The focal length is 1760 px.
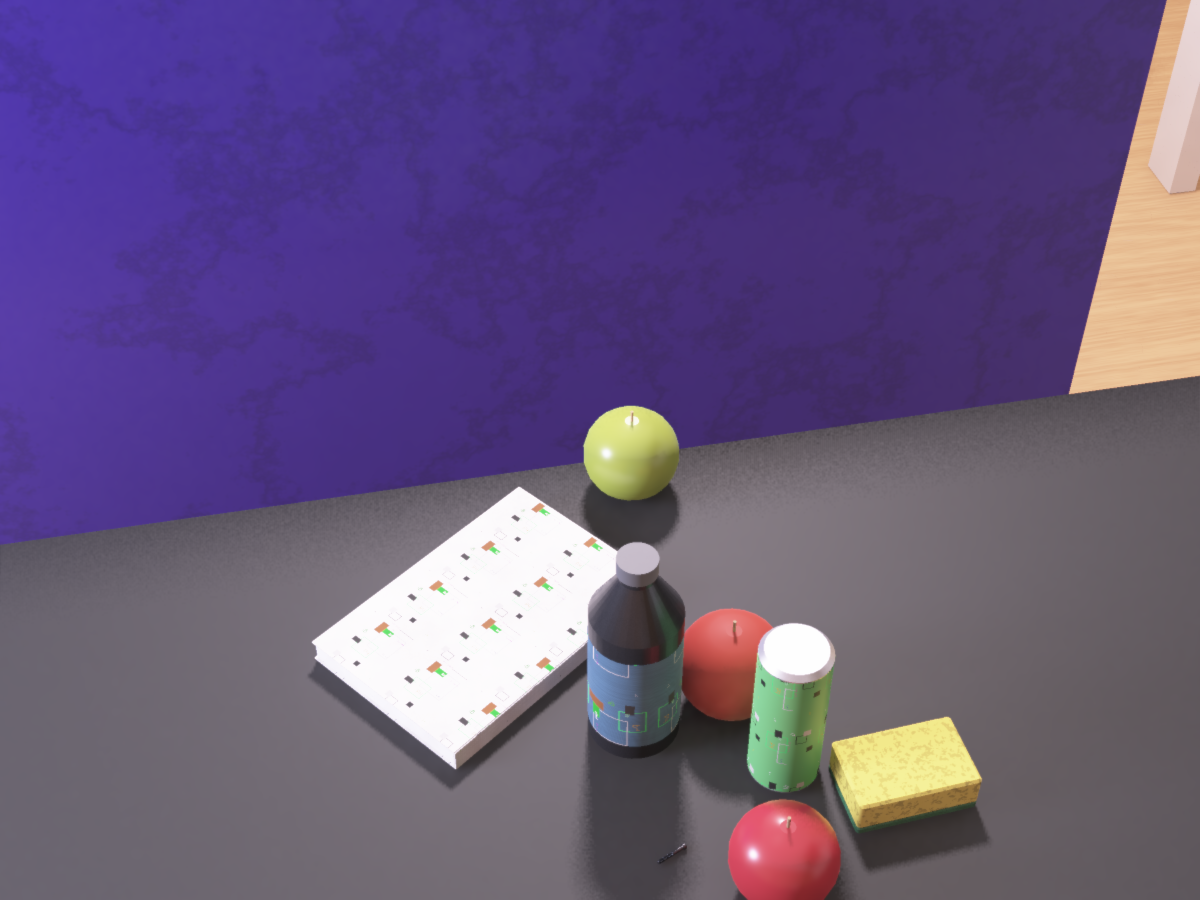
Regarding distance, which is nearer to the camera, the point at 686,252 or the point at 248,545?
the point at 248,545

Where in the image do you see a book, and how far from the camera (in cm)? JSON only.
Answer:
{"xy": [475, 626], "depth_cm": 136.9}

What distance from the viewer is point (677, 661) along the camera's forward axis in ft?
4.103

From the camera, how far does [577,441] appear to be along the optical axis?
75.27 inches

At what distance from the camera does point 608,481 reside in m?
1.460

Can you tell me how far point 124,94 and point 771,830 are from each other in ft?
2.766

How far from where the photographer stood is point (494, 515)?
57.36 inches

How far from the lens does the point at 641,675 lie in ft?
4.053

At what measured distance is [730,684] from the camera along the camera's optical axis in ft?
4.192

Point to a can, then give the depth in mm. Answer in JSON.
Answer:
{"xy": [790, 707], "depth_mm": 1208}

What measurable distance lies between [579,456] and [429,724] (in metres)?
0.666

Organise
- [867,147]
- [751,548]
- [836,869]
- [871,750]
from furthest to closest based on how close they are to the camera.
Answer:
[867,147] > [751,548] > [871,750] > [836,869]

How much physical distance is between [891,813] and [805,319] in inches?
28.66

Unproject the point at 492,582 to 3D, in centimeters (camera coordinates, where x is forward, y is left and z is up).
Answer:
(140.3, 8.6, -10.6)

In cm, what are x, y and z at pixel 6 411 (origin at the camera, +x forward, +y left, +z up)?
(172.6, 58.4, 3.8)

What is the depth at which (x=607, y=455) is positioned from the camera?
1.451m

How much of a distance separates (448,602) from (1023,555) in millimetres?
476

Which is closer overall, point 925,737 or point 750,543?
point 925,737

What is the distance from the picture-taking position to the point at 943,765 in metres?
1.259
